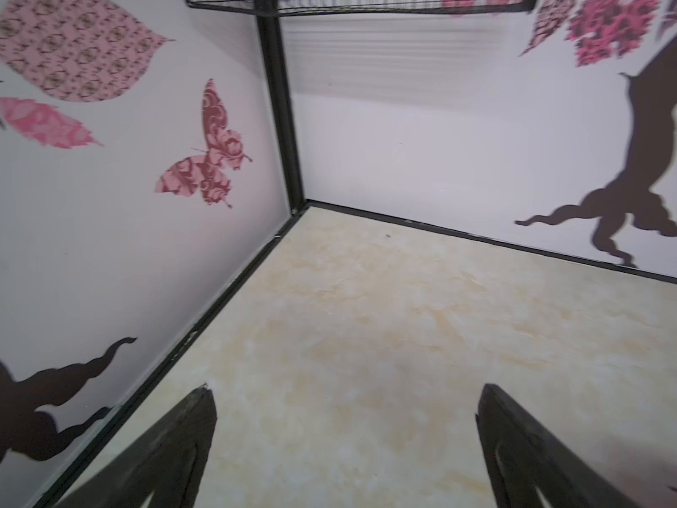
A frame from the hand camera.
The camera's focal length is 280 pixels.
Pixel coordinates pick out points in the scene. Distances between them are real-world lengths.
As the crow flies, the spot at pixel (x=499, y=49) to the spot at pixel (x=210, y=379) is 56 cm.
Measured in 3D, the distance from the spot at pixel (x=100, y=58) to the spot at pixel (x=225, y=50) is 17 cm.
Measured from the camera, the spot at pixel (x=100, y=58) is 28 cm away.
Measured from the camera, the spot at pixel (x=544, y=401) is 32 cm away.
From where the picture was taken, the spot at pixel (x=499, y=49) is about 38 cm away.
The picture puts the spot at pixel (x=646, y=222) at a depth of 44 cm.
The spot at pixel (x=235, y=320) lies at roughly 42 cm from the camera.
